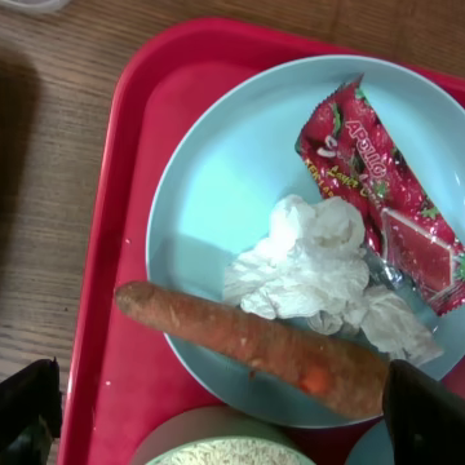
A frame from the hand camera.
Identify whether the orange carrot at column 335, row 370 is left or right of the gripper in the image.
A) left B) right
B
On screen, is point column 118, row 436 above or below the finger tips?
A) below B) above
A
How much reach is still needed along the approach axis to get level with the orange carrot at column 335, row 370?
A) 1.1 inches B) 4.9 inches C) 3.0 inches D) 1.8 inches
C
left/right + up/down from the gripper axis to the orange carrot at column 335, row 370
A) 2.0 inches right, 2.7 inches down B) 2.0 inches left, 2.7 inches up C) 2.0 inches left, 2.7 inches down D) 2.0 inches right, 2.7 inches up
A
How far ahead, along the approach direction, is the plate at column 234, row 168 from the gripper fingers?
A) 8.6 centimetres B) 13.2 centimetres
B
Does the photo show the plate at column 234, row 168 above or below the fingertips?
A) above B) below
A
